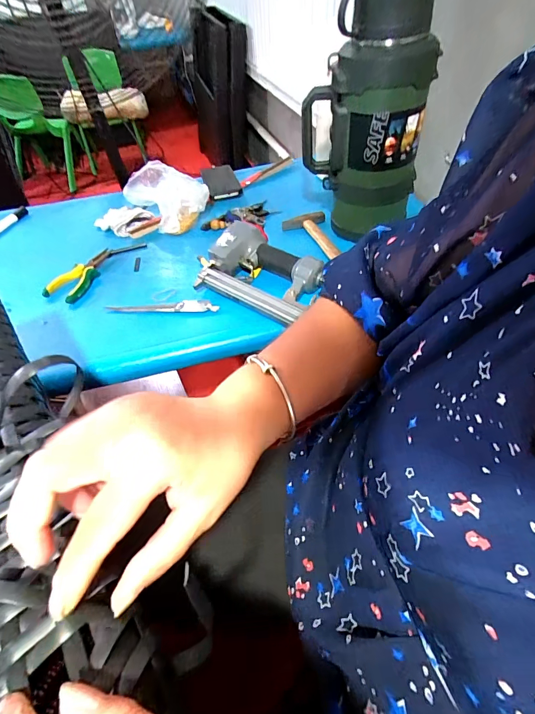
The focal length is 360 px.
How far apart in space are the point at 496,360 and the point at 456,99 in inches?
27.83

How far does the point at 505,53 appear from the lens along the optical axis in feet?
2.05

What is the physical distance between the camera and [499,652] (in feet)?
0.54

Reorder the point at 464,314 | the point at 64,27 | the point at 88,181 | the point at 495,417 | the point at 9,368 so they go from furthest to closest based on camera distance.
the point at 88,181 → the point at 64,27 → the point at 9,368 → the point at 464,314 → the point at 495,417

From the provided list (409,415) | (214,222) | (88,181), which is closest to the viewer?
(409,415)

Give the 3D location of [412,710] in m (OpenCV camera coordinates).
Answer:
(0.099, 0.242, 0.244)

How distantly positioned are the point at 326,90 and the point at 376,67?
0.09 metres

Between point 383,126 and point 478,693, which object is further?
point 383,126

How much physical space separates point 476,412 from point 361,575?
185 millimetres

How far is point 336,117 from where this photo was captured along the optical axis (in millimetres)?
580

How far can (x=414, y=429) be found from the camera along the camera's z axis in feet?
0.72

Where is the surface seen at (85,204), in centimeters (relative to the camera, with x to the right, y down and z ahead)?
(-46.5, -39.1, 91.2)

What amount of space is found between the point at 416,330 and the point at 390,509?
11.8 cm

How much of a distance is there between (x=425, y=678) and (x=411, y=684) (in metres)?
0.01

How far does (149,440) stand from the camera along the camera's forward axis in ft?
0.58

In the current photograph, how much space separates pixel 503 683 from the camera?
160 mm

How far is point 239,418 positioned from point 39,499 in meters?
0.11

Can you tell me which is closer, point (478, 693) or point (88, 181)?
point (478, 693)

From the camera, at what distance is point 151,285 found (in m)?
0.66

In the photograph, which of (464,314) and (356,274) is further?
(356,274)

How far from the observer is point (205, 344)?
559 mm

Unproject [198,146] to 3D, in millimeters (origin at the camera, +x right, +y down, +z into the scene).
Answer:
(-489, -1496, 2528)

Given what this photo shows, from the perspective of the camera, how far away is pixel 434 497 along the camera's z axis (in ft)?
0.66
